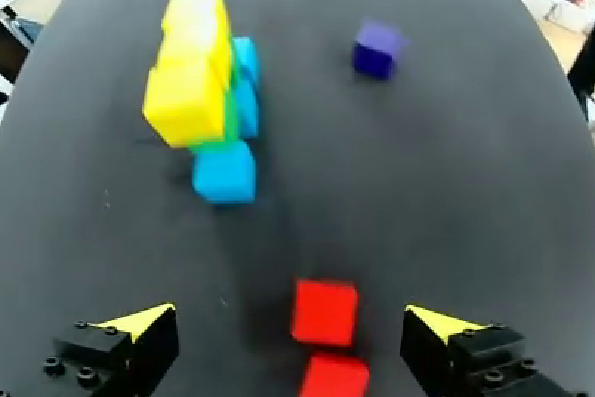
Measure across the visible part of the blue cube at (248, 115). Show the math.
True size: about 4.2 cm
Endpoints: (242, 79), (252, 139)
Size in the image = sqrt((252 - 242)^2 + (139 - 79)^2) = 61 px
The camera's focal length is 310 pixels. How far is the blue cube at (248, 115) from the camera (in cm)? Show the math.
Distance from the camera = focal length * true size / size in the image = 310 * 4.2 / 61 = 21.3 cm
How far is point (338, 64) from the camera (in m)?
0.237
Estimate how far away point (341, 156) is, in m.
0.211
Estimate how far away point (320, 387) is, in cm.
14.0
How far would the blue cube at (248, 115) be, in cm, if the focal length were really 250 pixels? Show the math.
Distance from the camera = focal length * true size / size in the image = 250 * 4.2 / 61 = 17.2 cm
